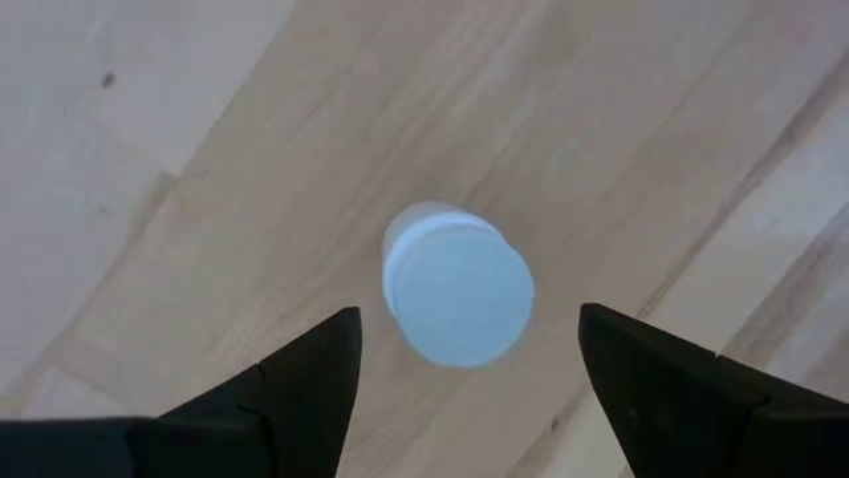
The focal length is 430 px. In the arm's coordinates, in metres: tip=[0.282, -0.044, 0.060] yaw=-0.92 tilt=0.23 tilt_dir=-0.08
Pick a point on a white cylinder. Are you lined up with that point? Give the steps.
White cylinder: pixel (458, 280)
Spot straight below the gripper: (467, 318)
Gap right in the image ≈ -0.003 m
Gap up in the image ≈ 0.011 m
Image right, in the arm's axes = (cos(yaw), sin(yaw)) = (cos(-0.92), sin(-0.92)) = (0.606, -0.796)
Image up, in the arm's axes = (-sin(yaw), cos(yaw)) = (0.796, 0.606)
Move = gap right × image right + gap up × image up = -0.003 × (0.606, -0.796) + 0.011 × (0.796, 0.606) = (0.007, 0.009) m
Target = tip + move = (0.282, -0.044) + (0.007, 0.009) = (0.289, -0.035) m
Distance to move = √(0.007² + 0.009²) = 0.011 m
Lined up (within 0.02 m)? 0.011 < 0.02, so yes
